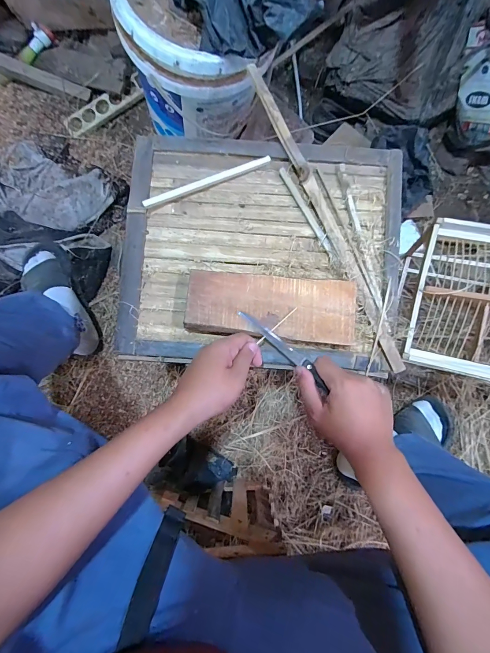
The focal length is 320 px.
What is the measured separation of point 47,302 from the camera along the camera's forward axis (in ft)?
2.017

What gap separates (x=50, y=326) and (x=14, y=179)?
1.700 ft

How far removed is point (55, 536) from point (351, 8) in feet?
4.280

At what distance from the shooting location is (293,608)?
36.1 centimetres

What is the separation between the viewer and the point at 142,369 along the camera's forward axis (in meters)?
0.773

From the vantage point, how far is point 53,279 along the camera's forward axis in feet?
2.502

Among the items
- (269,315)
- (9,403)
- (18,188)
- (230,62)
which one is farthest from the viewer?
(18,188)

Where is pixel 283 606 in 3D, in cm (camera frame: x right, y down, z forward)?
(4.4, 31.9, 36.2)

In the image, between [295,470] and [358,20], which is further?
[358,20]

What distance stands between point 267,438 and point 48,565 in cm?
53.6

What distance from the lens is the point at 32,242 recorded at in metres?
0.757

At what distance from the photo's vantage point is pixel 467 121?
816 millimetres

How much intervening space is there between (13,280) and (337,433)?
2.693ft

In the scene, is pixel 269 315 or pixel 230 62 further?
pixel 230 62

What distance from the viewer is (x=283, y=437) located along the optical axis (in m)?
0.736

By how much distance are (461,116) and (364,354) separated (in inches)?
31.22

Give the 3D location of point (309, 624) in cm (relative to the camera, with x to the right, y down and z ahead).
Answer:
(7.0, 32.5, 34.7)

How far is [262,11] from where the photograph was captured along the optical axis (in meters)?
0.476

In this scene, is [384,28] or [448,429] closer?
[448,429]

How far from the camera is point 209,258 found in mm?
474

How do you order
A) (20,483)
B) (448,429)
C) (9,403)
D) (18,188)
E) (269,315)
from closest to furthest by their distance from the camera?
1. (20,483)
2. (9,403)
3. (269,315)
4. (448,429)
5. (18,188)

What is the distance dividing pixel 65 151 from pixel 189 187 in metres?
0.623

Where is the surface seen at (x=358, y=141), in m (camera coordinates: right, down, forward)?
(0.296, -0.483, 0.830)
